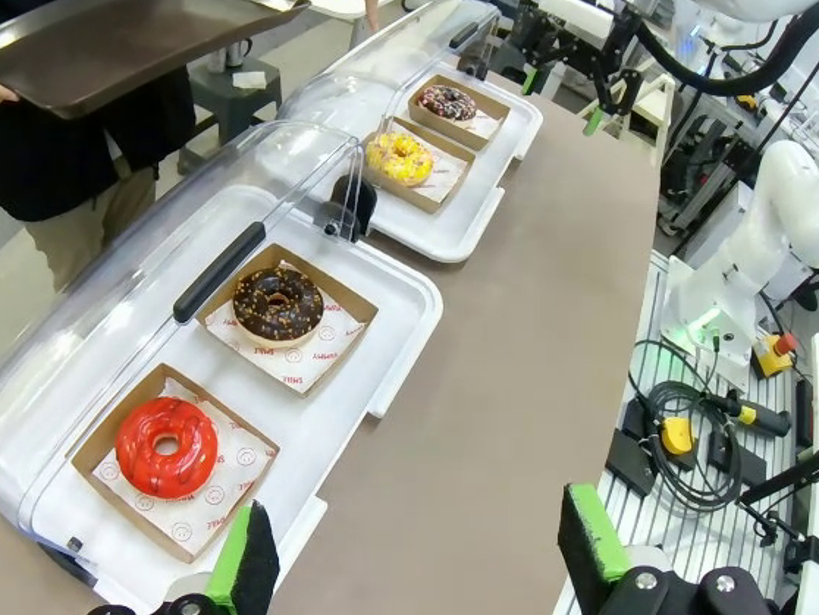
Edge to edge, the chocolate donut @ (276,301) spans 9cm.
